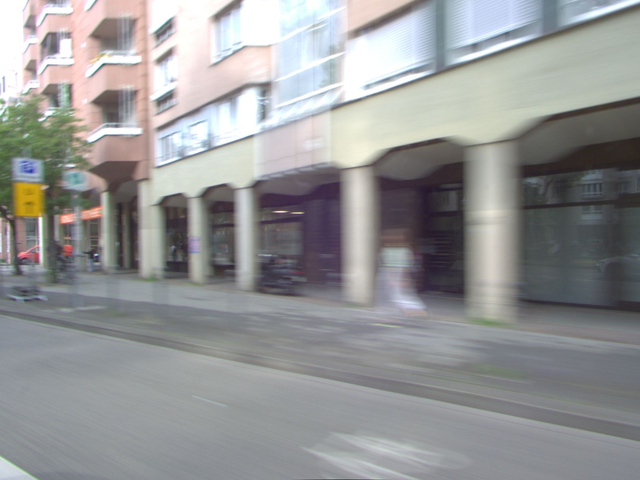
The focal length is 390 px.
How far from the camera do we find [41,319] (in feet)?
28.8

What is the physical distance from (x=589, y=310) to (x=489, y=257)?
2918 millimetres

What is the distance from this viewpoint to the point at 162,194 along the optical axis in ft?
54.6

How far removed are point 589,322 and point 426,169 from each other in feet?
16.8

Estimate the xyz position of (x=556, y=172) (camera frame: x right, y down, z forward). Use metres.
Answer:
(5.30, -1.45, 8.55)

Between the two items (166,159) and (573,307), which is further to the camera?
(166,159)

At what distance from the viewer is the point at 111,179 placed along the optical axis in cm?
1990

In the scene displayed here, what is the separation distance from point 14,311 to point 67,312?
1.64 m

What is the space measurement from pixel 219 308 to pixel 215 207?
32.5 feet

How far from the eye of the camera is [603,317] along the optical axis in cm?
725

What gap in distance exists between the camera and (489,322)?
6848 millimetres

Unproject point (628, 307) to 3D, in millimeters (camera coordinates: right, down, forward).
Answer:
(6212, 1305, 7575)

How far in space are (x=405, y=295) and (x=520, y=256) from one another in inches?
161

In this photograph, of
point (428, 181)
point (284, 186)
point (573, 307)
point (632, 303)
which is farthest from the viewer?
point (284, 186)

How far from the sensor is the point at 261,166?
1158 centimetres

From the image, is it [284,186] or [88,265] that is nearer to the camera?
[284,186]

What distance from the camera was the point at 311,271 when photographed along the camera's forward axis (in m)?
13.8

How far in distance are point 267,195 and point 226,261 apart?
421cm

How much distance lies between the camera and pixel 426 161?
964 centimetres

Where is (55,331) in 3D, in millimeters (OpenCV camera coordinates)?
(-5006, 1676, 7695)

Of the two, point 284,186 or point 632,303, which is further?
point 284,186

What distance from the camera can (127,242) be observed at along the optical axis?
26472 millimetres

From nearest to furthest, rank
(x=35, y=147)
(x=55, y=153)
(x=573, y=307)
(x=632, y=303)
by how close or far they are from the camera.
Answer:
(x=632, y=303), (x=573, y=307), (x=35, y=147), (x=55, y=153)
